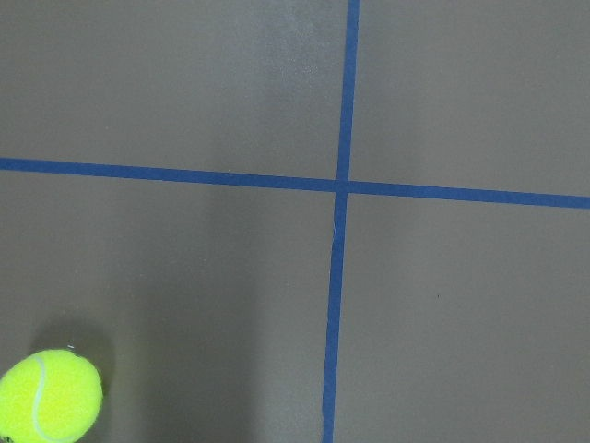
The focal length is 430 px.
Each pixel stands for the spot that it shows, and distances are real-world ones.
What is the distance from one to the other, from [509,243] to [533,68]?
14.8 centimetres

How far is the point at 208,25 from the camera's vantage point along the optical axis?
0.354m

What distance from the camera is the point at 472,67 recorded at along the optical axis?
1.161ft

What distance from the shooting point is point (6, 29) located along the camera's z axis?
35.2 cm

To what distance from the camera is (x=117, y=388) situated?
0.335 m

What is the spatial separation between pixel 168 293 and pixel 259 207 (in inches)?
3.95

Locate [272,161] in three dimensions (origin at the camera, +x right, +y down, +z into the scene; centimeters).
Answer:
(-1.9, -4.8, 34.7)

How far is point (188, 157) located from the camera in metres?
0.347

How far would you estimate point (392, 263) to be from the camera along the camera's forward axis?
13.49 inches

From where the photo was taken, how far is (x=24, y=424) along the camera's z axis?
0.272 meters

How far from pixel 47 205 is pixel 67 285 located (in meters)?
0.067

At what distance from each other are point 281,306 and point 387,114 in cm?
17.9

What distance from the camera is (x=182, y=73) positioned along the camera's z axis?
0.351 metres

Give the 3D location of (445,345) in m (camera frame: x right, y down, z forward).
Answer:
(0.120, 0.100, 0.339)

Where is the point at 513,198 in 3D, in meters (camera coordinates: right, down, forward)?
(0.179, -0.017, 0.348)

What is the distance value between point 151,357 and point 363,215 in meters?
0.203

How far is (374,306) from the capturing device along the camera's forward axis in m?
0.340
